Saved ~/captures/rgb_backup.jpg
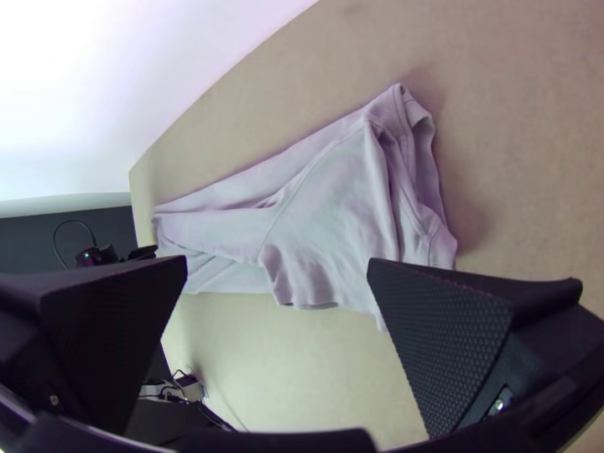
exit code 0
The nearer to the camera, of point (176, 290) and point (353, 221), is point (176, 290).
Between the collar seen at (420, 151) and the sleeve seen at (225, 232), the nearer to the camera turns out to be the collar.
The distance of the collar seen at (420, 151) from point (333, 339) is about 23.3 centimeters.
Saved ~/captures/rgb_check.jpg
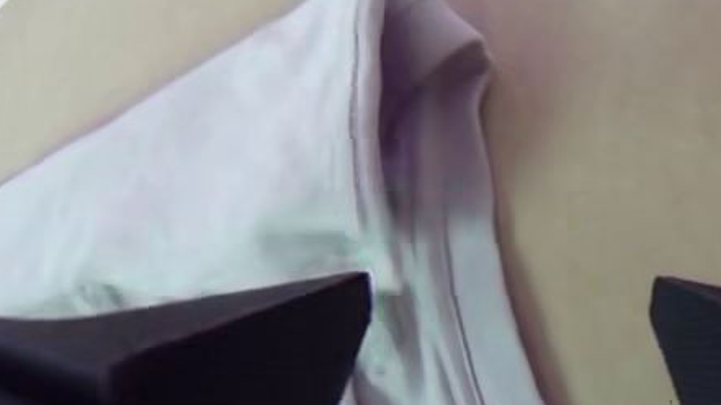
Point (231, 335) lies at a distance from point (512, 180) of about 11.9 centimeters.
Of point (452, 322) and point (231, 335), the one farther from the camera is point (452, 322).
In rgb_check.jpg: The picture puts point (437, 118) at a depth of 17.9 centimeters.
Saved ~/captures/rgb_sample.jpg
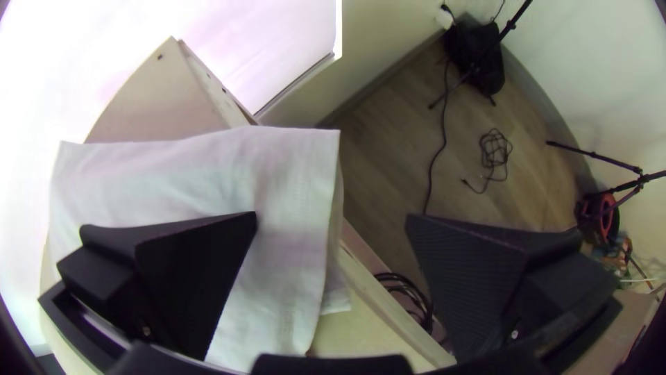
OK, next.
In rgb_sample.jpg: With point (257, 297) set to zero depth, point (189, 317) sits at -7.0 centimeters.
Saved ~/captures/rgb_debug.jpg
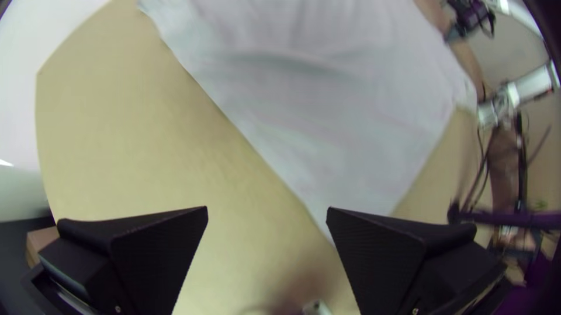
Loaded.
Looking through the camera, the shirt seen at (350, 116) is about 24.3 centimeters away.
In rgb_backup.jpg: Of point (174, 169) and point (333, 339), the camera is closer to point (333, 339).
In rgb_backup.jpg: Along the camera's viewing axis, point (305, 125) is 30.7 centimeters out.
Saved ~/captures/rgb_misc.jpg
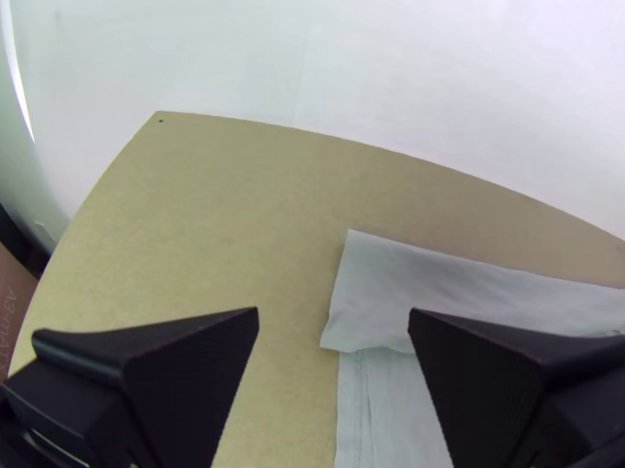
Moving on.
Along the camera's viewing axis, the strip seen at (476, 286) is 27.1 centimeters out.
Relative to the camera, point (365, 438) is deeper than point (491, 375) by 12.5 centimeters.
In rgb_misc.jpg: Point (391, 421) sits 18.9 centimeters from the camera.
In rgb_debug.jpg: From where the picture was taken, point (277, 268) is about 21.2 centimeters away.
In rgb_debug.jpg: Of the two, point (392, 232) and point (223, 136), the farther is point (223, 136).
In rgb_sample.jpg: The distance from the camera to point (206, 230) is 6.7 centimeters.
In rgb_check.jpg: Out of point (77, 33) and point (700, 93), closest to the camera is point (700, 93).
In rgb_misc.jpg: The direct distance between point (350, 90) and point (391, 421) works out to 35.6 centimeters.
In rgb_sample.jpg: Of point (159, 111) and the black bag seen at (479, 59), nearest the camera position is point (159, 111).
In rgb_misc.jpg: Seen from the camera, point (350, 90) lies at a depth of 34.1 centimeters.
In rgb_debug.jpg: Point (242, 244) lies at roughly 21.1 centimeters from the camera.
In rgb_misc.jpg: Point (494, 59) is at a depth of 26.8 centimeters.
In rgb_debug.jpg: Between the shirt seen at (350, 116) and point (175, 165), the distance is 22.2 centimeters.
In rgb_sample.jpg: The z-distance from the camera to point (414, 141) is 105.7 centimeters.
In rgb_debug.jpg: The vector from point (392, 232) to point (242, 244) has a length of 18.6 centimeters.
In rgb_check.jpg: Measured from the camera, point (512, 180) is 17.0 centimeters away.
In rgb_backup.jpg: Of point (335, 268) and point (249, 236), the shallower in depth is point (335, 268).
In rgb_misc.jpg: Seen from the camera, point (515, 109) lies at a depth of 31.3 centimeters.
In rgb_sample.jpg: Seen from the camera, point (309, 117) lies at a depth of 88.0 centimeters.
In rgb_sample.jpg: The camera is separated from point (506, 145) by 103.5 centimeters.
